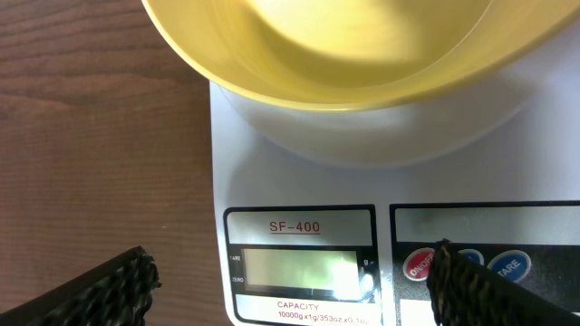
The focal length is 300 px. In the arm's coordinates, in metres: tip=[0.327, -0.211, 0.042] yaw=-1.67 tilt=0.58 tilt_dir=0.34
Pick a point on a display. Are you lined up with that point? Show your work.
Display: at (323, 270)
Spot straight below the gripper: (309, 247)
Offset right in the image: about 0.006 m
Offset up in the image: about -0.010 m
Image right, in the arm's axes = (cos(yaw), sin(yaw)) = (cos(-1.67), sin(-1.67)) = (-0.099, -0.995)
Image up, in the arm's axes = (-sin(yaw), cos(yaw)) = (0.995, -0.099)
Move = offset right * image right + offset up * image up = 0.006 * (-0.099, -0.995) + (-0.010) * (0.995, -0.099) = (-0.011, -0.005) m
Target = tip + move = (0.327, -0.211) + (-0.011, -0.005) = (0.316, -0.216) m
Length of the move = sqrt((-0.011)^2 + (-0.005)^2) = 0.012 m
Lined up (within 0.02 m)? 0.012 < 0.02, so yes
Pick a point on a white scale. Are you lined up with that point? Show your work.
White scale: at (329, 230)
Spot straight below the gripper: (309, 247)
Offset right in the image: about 0.009 m
Offset up in the image: about 0.007 m
Image right, in the arm's axes = (cos(yaw), sin(yaw)) = (cos(-1.67), sin(-1.67)) = (-0.099, -0.995)
Image up, in the arm's axes = (-sin(yaw), cos(yaw)) = (0.995, -0.099)
Move = offset right * image right + offset up * image up = 0.009 * (-0.099, -0.995) + 0.007 * (0.995, -0.099) = (0.006, -0.010) m
Target = tip + move = (0.327, -0.211) + (0.006, -0.010) = (0.333, -0.221) m
Length of the move = sqrt(0.006^2 + (-0.010)^2) = 0.012 m
Lined up (within 0.02 m)? 0.012 < 0.02, so yes
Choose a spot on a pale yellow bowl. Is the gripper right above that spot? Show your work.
Pale yellow bowl: at (345, 55)
Spot straight below the gripper: (309, 247)
Offset right in the image: about 0.017 m
Offset up in the image: about 0.074 m
Image right, in the arm's axes = (cos(yaw), sin(yaw)) = (cos(-1.67), sin(-1.67)) = (-0.099, -0.995)
Image up, in the arm's axes = (-sin(yaw), cos(yaw)) = (0.995, -0.099)
Move = offset right * image right + offset up * image up = 0.017 * (-0.099, -0.995) + 0.074 * (0.995, -0.099) = (0.072, -0.024) m
Target = tip + move = (0.327, -0.211) + (0.072, -0.024) = (0.399, -0.235) m
Length of the move = sqrt(0.072^2 + (-0.024)^2) = 0.076 m
Lined up (within 0.02 m)? 0.076 >= 0.02, so no
